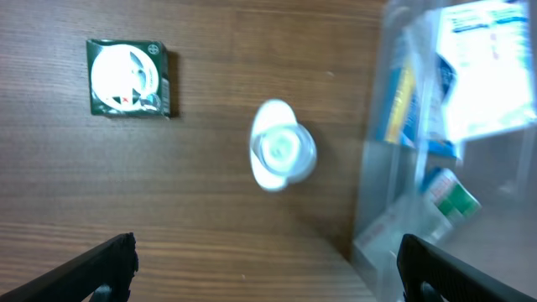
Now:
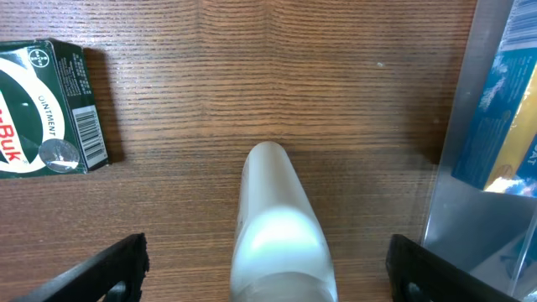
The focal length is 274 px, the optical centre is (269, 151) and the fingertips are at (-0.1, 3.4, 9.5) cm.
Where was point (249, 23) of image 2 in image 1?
[258, 45]
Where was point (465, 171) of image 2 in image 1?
[376, 134]
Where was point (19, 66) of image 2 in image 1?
[142, 52]
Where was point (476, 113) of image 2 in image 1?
[381, 101]
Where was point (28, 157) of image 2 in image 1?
[133, 101]
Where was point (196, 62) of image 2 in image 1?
[228, 63]
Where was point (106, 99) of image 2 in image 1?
[173, 79]
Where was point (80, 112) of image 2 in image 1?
[164, 81]
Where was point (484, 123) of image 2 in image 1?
[384, 106]
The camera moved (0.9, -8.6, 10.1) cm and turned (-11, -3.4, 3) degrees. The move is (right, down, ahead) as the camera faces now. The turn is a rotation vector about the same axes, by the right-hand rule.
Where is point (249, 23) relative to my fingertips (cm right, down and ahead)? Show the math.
Same point in image 1: (258, 45)
Lens distortion: small
Corrected for the turn = (258, 45) rotated by (11, 3.4, -3) degrees = (266, -21)
Parallax in y = -21 - 23 = -44 px
Pixels from centre = -21 - 151 = -172 px
Depth = (focal length * move down - pixels from centre * move ahead) / parallax = (274 * (-8.6) - (-172) * 10.1) / (-44) = (-2356.4 - (-1737.2)) / (-44) = -619.2 / (-44) = 14.1 cm
Right of the camera = (x - centre x) * depth / focal length = (249 - 269) * 14.1 / 274 = -1.0 cm
Down from the camera = (y - centre y) * depth / focal length = (23 - 151) * 14.1 / 274 = -6.6 cm
Offset = (right, down, depth) - fingertips = (-1.0, -6.6, 14.1) - (-0.1, 3.4, 9.5) = (-0.9, -10.0, 4.6) cm
Would the fingertips close on that exact spot? no
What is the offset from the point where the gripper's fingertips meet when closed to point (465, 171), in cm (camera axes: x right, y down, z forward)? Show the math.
Same point in image 1: (376, 134)
Lens distortion: small
Corrected for the turn = (376, 134) rotated by (11, 3.4, -3) degrees = (397, 72)
Parallax in y = 72 - 171 = -99 px
Pixels from centre = 72 - 151 = -79 px
Depth = (focal length * move down - pixels from centre * move ahead) / parallax = (274 * (-8.6) - (-79) * 10.1) / (-99) = (-2356.4 - (-797.9)) / (-99) = -1558.5 / (-99) = 15.7 cm
Right of the camera ≈ 11.4 cm
Down from the camera ≈ 1.2 cm
Offset = (right, down, depth) - fingertips = (11.4, 1.2, 15.7) - (-0.1, 3.4, 9.5) = (11.5, -2.2, 6.2) cm
Would the fingertips close on that exact spot? no
